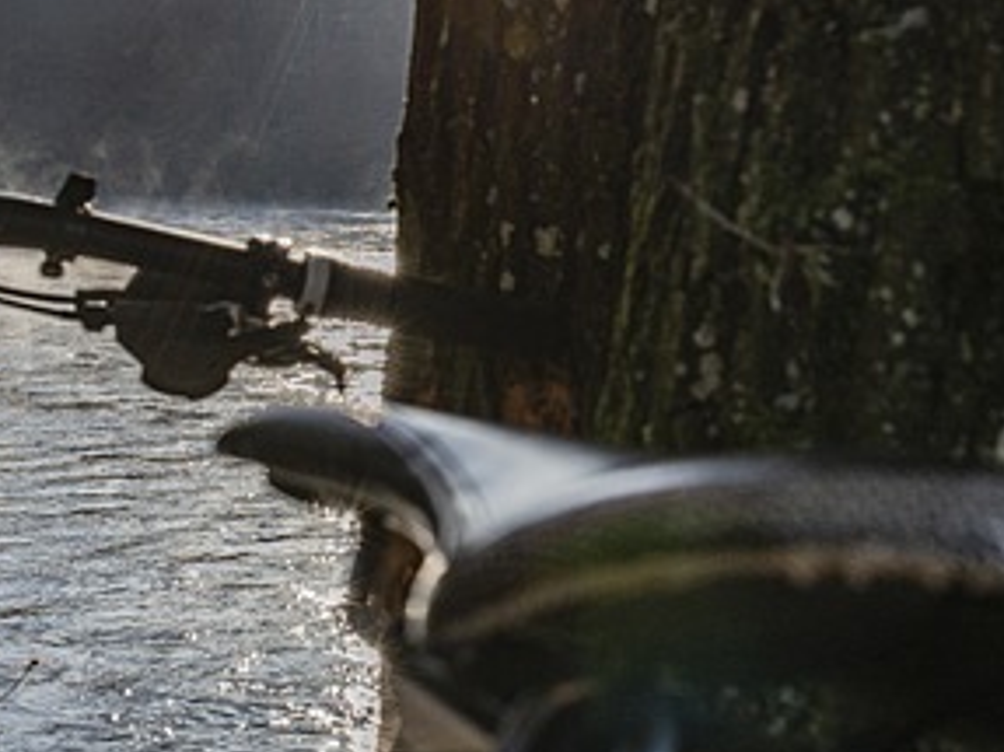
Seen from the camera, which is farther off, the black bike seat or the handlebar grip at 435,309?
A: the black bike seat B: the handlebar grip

B: the handlebar grip

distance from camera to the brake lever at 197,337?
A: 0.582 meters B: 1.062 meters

B: 1.062 meters

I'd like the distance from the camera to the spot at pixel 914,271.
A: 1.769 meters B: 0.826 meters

B: 0.826 meters

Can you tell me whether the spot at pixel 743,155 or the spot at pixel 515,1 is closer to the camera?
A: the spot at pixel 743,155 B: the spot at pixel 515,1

A: the spot at pixel 743,155

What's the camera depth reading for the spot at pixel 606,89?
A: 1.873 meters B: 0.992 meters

B: 0.992 meters

